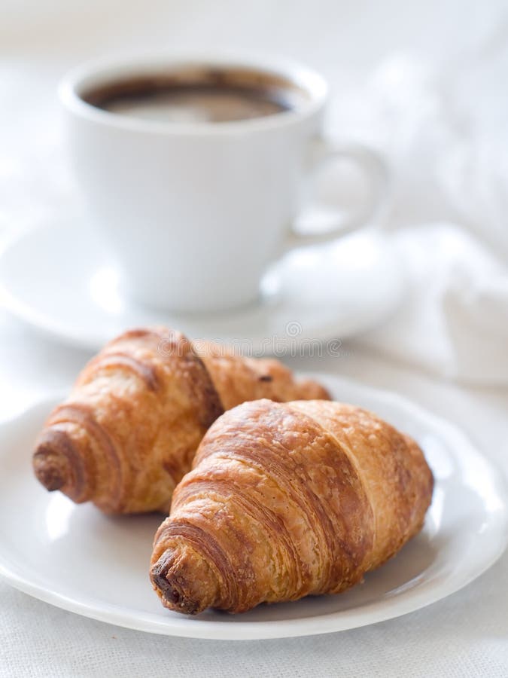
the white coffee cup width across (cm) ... 8.0
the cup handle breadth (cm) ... 2.6
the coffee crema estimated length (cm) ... 7.5
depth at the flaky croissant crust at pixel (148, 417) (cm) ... 39.6
